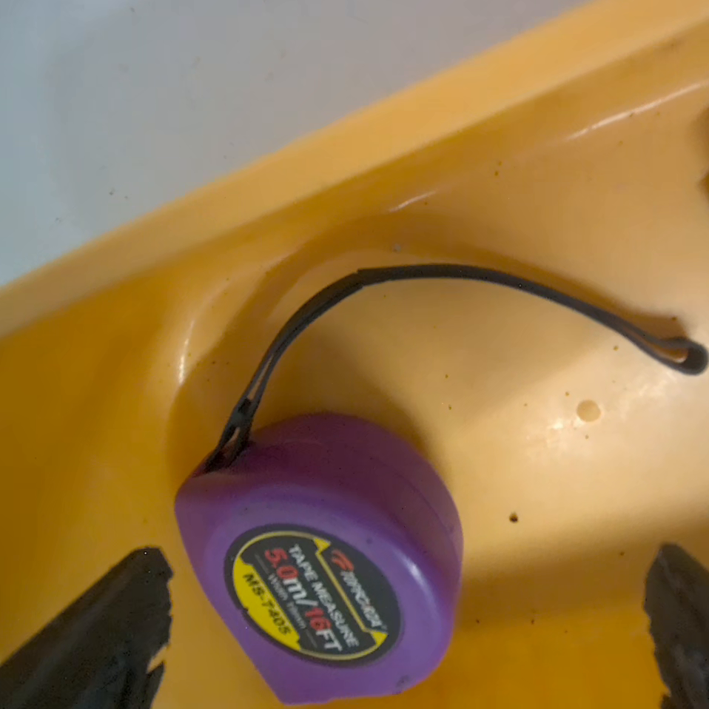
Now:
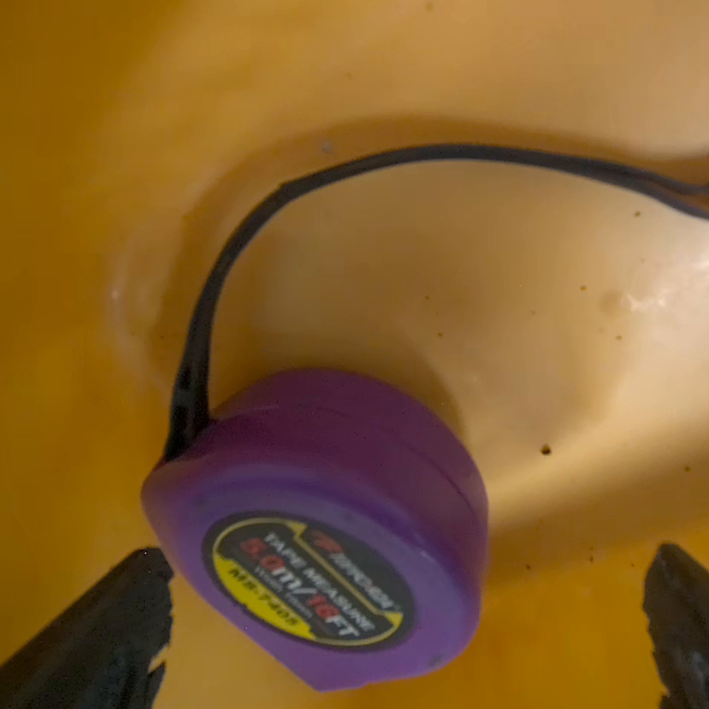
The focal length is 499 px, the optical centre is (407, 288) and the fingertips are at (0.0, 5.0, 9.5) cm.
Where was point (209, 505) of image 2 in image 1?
[247, 514]
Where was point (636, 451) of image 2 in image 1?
[585, 532]
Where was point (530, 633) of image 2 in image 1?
[470, 682]
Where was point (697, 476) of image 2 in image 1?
[628, 560]
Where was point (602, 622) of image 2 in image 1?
[533, 679]
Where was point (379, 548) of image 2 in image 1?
[385, 572]
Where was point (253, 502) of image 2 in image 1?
[288, 516]
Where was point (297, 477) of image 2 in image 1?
[328, 501]
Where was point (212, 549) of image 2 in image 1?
[236, 553]
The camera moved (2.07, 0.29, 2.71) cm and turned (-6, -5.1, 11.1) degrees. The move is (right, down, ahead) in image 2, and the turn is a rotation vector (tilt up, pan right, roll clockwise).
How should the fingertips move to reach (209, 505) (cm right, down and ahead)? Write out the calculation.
In image 1: (247, 514)
Lens distortion: small
Corrected for the turn = (247, 514) rotated by (6, 5.1, -11.1) degrees = (338, 471)
Disparity in x = 338 - 209 = 129 px
Pixels from centre = 338 - 407 = -69 px
Depth = (focal length * move right - pixels from centre * move ahead) / disparity = (499 * 2.07 - (-69) * 2.71) / 129 = (1032.93 - (-186.99)) / 129 = 1219.92 / 129 = 9.5 cm
Right of the camera: about -3.8 cm
Down from the camera: about 3.9 cm
From the fingertips = (right, down, depth) - fingertips = (-3.8, 3.9, 9.5) - (0.0, 5.0, 9.5) = (-3.8, -1.1, 0.0) cm
If I closed now, would that point be between the fingertips? maybe
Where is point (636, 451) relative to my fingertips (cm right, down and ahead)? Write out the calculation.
In image 1: (585, 532)
Lens distortion: small
Corrected for the turn = (585, 532) rotated by (6, 5.1, -11.1) degrees = (667, 436)
Disparity in x = 667 - 636 = 31 px
Pixels from centre = 667 - 407 = 260 px
Depth = (focal length * move right - pixels from centre * move ahead) / disparity = (499 * 2.07 - 260 * 2.71) / 31 = (1032.93 - 704.6) / 31 = 328.33 / 31 = 10.6 cm
Right of the camera: about 4.8 cm
Down from the camera: about 3.2 cm
From the fingertips = (right, down, depth) - fingertips = (4.8, 3.2, 10.6) - (0.0, 5.0, 9.5) = (4.8, -1.8, 1.1) cm
If I closed now, would that point be between the fingertips? no
